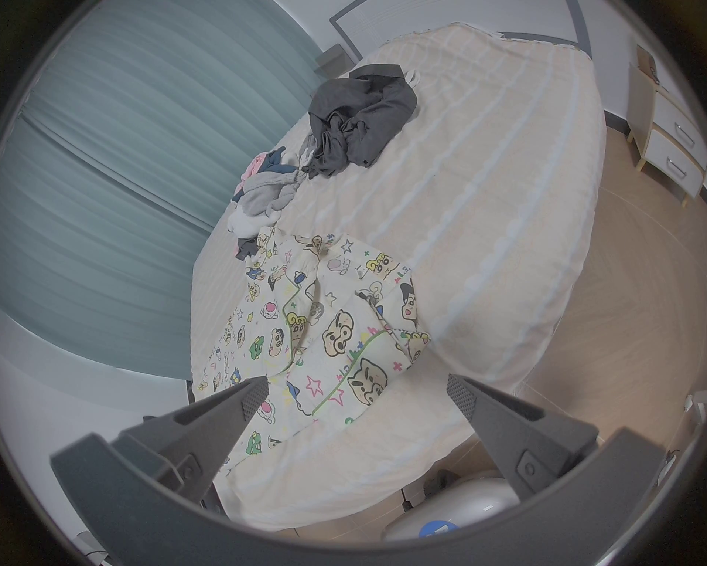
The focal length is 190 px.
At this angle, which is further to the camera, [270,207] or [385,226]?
[270,207]

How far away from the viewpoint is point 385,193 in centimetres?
30.1

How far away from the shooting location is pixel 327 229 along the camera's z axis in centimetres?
35.1

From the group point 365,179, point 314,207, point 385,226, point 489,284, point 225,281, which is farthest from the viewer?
point 225,281

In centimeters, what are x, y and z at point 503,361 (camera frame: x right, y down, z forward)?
(15.1, 7.9, 15.4)

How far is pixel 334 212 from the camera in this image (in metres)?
0.36

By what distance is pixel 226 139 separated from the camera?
97.0 centimetres

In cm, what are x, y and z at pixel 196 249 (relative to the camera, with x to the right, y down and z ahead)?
(-120.4, -25.8, 119.9)

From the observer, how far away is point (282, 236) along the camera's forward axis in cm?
40.2

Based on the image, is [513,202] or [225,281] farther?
[225,281]

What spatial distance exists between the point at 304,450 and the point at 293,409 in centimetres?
6.0

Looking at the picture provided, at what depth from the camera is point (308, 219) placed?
403 mm

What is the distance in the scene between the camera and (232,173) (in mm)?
1121

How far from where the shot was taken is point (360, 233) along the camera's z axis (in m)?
0.30

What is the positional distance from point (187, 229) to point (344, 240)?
1467mm

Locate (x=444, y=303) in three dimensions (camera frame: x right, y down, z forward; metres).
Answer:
(0.097, 0.022, 0.193)

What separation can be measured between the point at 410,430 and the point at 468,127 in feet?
1.50

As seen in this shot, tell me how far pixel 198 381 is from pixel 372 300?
0.70m

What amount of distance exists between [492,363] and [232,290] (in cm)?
61.9

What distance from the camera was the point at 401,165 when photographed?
0.993 ft

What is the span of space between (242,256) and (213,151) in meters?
1.12

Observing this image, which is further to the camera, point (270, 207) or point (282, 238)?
point (270, 207)

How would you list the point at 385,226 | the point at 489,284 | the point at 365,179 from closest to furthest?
the point at 489,284, the point at 385,226, the point at 365,179
